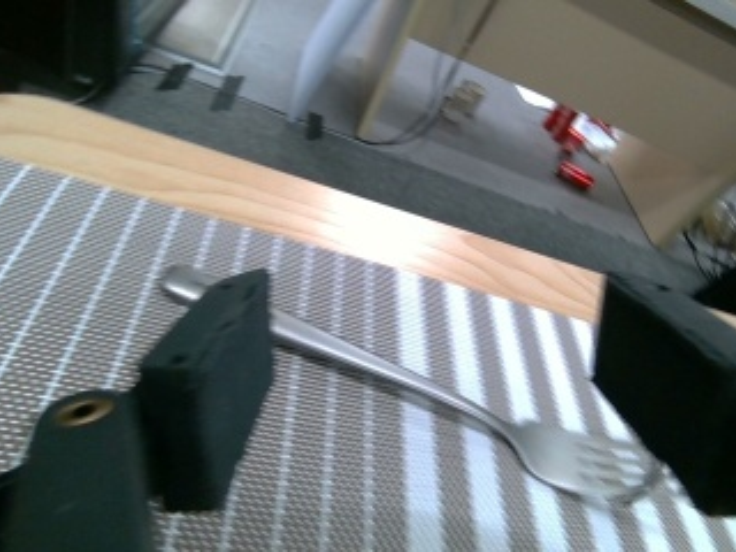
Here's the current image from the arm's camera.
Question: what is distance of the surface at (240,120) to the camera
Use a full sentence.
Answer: The range from the camera to the surface at (240,120) is 134 cm.

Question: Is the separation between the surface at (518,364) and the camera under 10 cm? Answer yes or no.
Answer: no

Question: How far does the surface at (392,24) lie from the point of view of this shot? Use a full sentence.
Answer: Along the camera's viewing axis, the surface at (392,24) is 144 cm out.

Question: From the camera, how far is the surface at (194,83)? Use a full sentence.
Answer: Relative to the camera, the surface at (194,83) sits at a depth of 137 cm.

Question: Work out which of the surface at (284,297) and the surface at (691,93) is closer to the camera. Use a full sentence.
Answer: Comparing how far the surface at (284,297) and the surface at (691,93) are from the camera, the nearer is the surface at (284,297).

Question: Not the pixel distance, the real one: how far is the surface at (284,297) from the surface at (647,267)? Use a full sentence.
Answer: Measured point to point, the surface at (284,297) and the surface at (647,267) are 177 cm apart.

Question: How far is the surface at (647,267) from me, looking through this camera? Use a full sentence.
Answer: The z-distance from the camera to the surface at (647,267) is 165 cm.

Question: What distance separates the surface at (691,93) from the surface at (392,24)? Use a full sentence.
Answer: A straight line from the surface at (691,93) to the surface at (392,24) would be 87 cm long.

